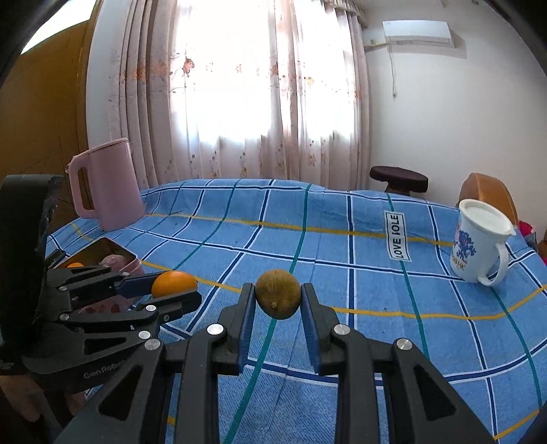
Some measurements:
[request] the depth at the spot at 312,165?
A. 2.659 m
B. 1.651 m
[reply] B. 1.651 m
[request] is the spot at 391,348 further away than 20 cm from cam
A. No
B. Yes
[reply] A. No
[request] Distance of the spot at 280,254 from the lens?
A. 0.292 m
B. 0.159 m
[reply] A. 0.292 m
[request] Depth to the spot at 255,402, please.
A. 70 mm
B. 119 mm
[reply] B. 119 mm
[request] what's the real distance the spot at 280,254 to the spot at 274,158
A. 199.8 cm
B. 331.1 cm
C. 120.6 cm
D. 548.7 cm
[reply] C. 120.6 cm
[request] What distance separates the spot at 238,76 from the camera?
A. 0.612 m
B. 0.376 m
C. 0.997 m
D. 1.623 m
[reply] C. 0.997 m
